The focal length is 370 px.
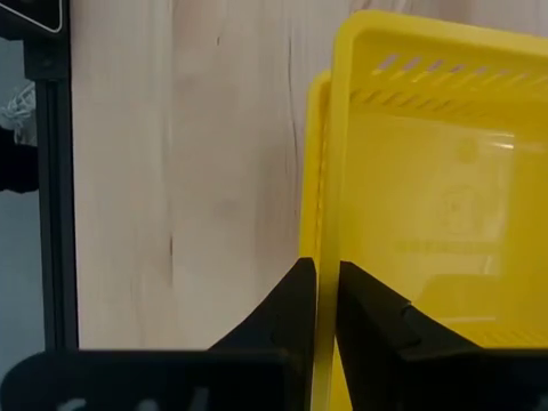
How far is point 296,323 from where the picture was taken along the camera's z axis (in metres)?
0.067

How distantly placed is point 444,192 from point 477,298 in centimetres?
5.6

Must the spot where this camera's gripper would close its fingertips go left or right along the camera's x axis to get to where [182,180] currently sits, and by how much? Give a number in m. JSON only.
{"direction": "left", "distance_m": 0.066}

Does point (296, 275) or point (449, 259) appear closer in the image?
point (296, 275)

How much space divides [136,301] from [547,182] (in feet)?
0.741

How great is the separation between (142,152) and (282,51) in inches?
3.63

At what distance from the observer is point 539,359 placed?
0.032m

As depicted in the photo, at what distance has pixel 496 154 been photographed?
6.57 inches

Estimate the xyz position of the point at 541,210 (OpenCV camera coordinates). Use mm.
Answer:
(132, 3, 173)

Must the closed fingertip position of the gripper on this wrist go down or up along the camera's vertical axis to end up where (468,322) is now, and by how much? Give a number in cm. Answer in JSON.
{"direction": "down", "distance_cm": 3.8}

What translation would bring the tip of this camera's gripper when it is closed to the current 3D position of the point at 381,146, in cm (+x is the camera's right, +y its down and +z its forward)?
(3.1, -4.5, 5.1)

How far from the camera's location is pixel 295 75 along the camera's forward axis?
0.193 m

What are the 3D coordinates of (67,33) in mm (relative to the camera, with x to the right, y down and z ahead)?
(-107, -90, 198)

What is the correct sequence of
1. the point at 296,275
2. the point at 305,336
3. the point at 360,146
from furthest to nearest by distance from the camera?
the point at 360,146
the point at 296,275
the point at 305,336

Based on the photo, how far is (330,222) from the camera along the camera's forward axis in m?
0.088

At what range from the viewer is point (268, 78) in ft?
0.638

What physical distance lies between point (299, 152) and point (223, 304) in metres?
0.095

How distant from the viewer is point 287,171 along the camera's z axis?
0.651 ft

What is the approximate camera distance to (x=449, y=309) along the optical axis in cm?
17.3

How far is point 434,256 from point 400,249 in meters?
0.018

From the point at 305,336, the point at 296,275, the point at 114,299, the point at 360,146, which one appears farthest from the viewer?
the point at 114,299

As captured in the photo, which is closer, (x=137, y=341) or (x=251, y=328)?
(x=251, y=328)

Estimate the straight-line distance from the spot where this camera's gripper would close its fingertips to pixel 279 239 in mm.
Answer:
95

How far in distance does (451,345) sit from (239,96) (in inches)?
6.57

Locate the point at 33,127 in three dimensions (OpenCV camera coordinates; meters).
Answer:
(-0.136, -0.044, 0.215)

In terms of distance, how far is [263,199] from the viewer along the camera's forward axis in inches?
7.90

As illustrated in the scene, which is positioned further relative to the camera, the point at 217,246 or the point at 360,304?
the point at 217,246
